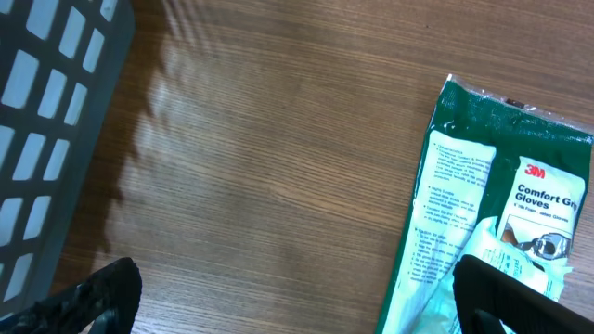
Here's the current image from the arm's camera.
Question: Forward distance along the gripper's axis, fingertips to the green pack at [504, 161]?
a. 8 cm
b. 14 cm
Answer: b. 14 cm

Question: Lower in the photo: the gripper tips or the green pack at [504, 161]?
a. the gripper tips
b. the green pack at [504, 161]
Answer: a. the gripper tips

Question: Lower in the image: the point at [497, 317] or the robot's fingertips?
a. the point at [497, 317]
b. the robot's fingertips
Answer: a. the point at [497, 317]

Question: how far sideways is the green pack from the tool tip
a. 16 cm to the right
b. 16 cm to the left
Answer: a. 16 cm to the right

